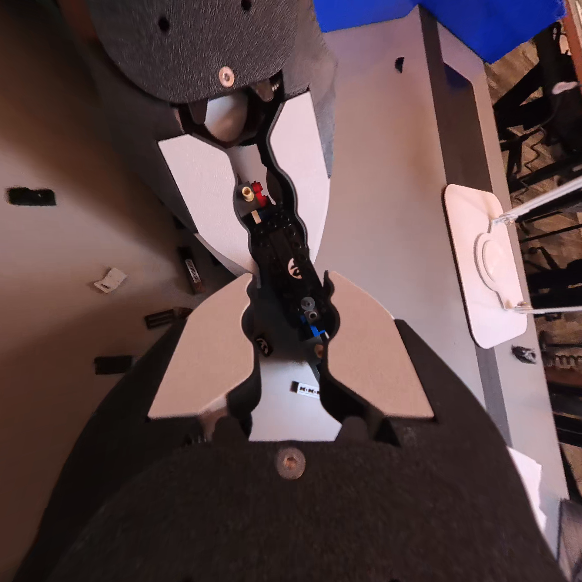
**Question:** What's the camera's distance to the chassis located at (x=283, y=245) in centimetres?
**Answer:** 13.6 centimeters.

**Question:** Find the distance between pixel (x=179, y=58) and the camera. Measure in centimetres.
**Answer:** Roughly 8.7 centimeters from the viewpoint.

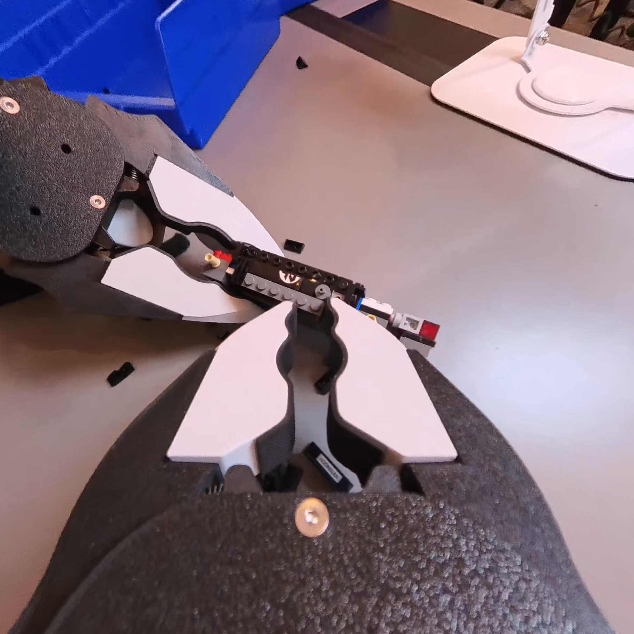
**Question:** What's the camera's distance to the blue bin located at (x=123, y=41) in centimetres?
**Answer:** 37.7 centimeters.

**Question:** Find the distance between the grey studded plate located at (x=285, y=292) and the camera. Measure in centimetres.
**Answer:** Roughly 14.6 centimeters from the viewpoint.

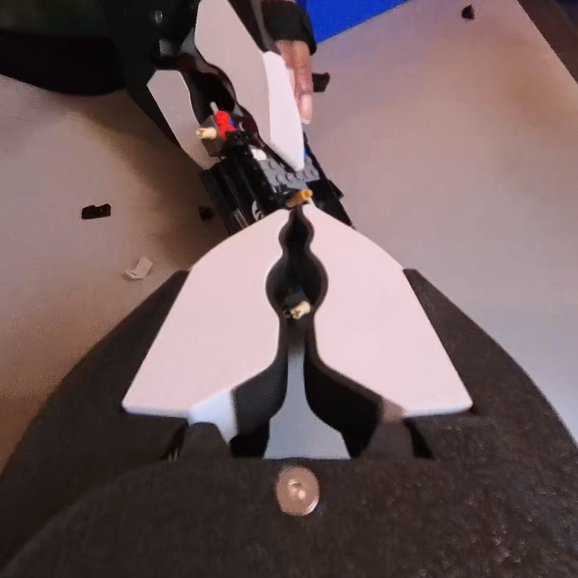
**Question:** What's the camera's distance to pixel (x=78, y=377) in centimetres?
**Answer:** 7.3 centimeters.

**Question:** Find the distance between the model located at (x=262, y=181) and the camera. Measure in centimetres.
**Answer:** Roughly 15.9 centimeters from the viewpoint.

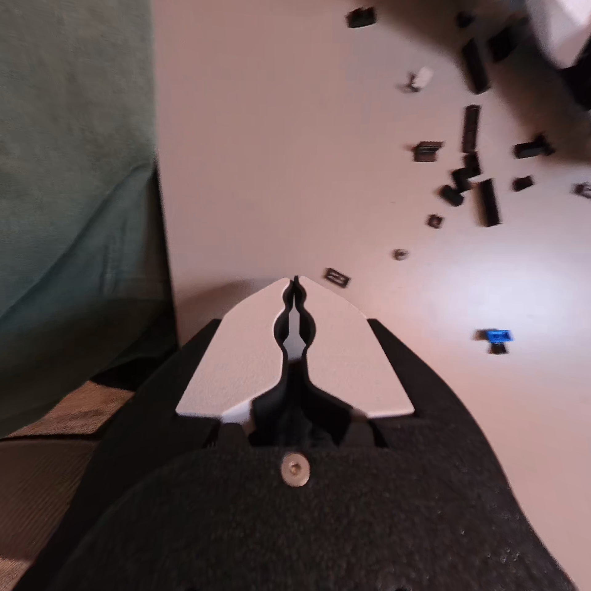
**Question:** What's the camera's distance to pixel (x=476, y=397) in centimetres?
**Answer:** 18.0 centimeters.

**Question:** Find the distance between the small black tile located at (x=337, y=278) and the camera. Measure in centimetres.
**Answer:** Roughly 17.1 centimeters from the viewpoint.

